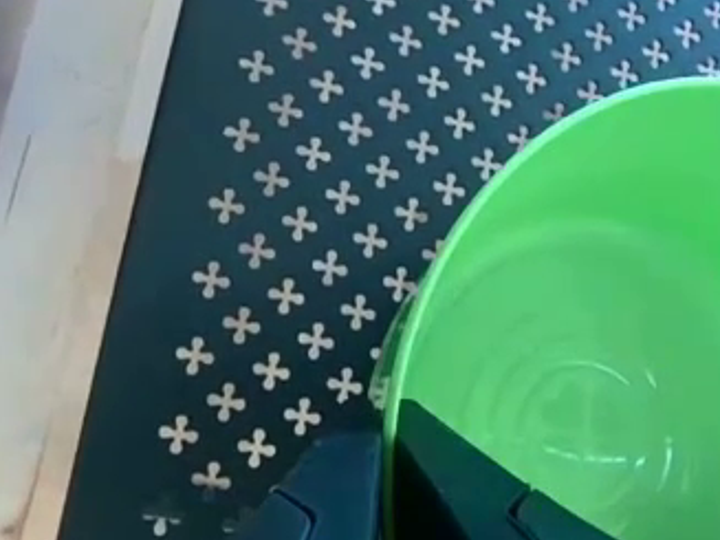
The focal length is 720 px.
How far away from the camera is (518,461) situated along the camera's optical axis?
5.85 inches

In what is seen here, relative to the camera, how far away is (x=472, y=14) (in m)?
0.173

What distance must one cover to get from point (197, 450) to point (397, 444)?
65 mm

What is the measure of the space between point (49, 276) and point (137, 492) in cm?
17.0

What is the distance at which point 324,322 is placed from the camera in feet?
0.498

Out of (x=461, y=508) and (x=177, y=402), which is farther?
(x=177, y=402)

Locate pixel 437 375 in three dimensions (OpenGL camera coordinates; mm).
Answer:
(15, -21, -145)

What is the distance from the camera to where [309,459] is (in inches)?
3.26

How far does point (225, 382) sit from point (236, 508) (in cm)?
2.5

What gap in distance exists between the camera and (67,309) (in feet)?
0.918

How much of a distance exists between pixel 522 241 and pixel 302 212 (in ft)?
0.152

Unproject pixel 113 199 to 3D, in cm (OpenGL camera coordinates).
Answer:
(-10.1, 2.9, -29.3)

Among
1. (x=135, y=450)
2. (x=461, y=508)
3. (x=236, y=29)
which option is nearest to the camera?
(x=461, y=508)

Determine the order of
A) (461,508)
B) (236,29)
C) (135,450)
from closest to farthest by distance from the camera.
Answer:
(461,508) → (135,450) → (236,29)

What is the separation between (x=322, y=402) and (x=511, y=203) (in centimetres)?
5.5

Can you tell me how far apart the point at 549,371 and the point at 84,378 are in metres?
0.196

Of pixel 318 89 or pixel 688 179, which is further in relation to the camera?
pixel 318 89

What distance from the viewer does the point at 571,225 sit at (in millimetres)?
149

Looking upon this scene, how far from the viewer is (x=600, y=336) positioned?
153mm

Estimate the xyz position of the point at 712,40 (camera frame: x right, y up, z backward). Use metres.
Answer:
(0.090, 0.058, -0.190)

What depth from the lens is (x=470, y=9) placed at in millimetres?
173

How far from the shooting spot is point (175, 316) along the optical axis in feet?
0.473

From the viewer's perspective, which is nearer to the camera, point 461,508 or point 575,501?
point 461,508
